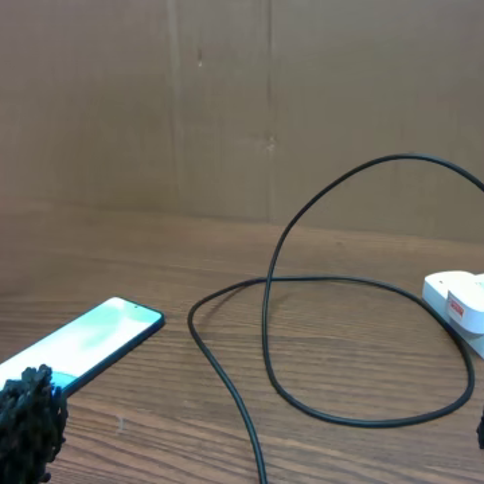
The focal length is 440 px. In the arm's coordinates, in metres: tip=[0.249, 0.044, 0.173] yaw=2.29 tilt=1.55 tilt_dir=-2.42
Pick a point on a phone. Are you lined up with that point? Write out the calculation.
Phone: pixel (86, 347)
Going straight down, the gripper lands: below the picture
Error right in the picture ≈ -0.173 m
Error up in the picture ≈ 0.231 m
Picture right, in the arm's axes = (cos(yaw), sin(yaw)) = (cos(2.29), sin(2.29)) = (-0.659, 0.752)
Picture up, in the arm's axes = (-sin(yaw), cos(yaw)) = (-0.752, -0.659)
Move = error right * picture right + error up * picture up = -0.173 * (-0.659, 0.752) + 0.231 * (-0.752, -0.659) = (-0.060, -0.282) m
New position = tip + move = (0.249, 0.044) + (-0.060, -0.282) = (0.189, -0.238) m
Length of the move = sqrt((-0.060)^2 + (-0.282)^2) = 0.288 m
Lined up (within 0.02 m)? 0.288 >= 0.02, so no
